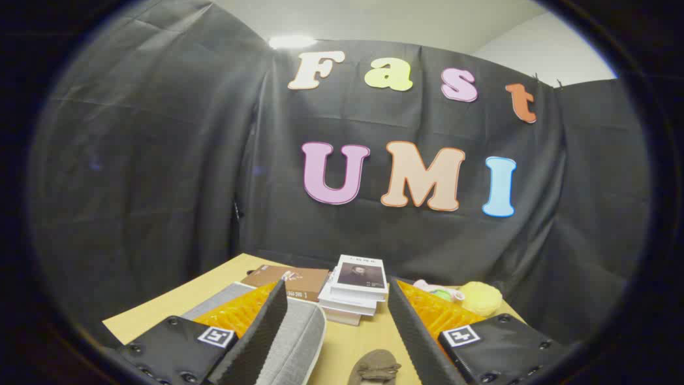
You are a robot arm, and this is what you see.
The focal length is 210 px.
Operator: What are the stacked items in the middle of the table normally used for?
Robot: They look like books, which are normally used for reading.
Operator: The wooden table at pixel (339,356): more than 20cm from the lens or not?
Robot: yes
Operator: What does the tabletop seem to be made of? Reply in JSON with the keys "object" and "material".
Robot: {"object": "tabletop", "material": "wood"}
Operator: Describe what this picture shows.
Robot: A fisheye view past two gripper jaws shows a table with books, a brown shoe and other items, in front of a black curtain with colourful letters on it.
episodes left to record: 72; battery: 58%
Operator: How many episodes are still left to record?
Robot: 72 episodes
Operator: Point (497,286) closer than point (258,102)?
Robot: yes
